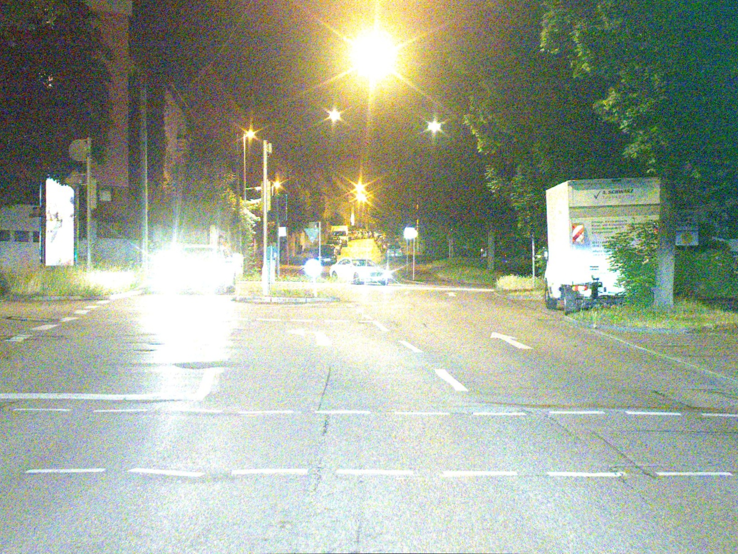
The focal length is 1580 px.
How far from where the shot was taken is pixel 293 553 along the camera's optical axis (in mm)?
7763

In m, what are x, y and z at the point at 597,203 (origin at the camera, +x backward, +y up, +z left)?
(-34.65, 1.60, -5.02)

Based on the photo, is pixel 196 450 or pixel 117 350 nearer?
pixel 196 450

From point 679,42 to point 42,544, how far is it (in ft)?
76.5

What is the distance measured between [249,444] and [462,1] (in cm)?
3705

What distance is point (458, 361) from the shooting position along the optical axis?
2081 cm

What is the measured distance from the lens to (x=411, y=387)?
1734cm

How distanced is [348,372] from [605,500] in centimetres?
969

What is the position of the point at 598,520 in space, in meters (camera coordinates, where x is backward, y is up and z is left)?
(-8.91, -1.36, -1.29)

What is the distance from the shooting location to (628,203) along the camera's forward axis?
34630 mm

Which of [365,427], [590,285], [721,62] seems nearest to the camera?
[365,427]

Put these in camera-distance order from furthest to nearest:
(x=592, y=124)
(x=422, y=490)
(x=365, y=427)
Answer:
(x=592, y=124), (x=365, y=427), (x=422, y=490)

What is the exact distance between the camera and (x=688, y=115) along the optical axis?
29397mm

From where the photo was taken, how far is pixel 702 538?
8296mm

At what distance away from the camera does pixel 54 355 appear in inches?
839

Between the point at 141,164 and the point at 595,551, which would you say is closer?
the point at 595,551

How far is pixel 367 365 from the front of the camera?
20.3 meters

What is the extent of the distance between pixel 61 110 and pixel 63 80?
210 centimetres

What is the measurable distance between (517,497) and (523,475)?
1.02m

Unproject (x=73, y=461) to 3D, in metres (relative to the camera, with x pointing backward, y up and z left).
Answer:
(-11.22, -1.30, 2.09)

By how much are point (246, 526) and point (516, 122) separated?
4046cm

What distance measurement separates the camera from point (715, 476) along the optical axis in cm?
1070

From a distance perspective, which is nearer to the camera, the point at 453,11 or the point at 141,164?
the point at 453,11
